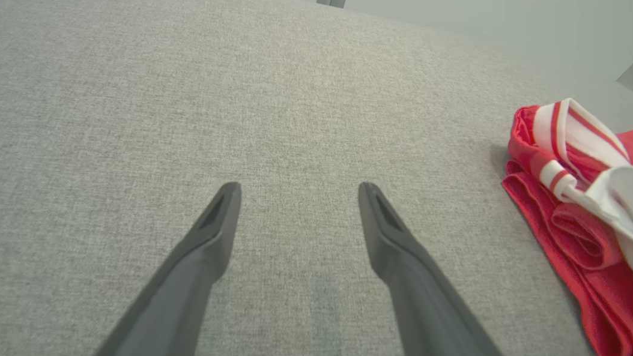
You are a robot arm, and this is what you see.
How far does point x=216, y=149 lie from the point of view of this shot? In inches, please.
6.4
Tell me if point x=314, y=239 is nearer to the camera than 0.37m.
Yes
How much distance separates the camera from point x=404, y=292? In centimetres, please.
7.2
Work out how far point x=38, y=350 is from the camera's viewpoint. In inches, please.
3.8
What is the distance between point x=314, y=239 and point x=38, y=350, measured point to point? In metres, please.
0.120
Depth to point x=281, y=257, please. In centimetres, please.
13.9
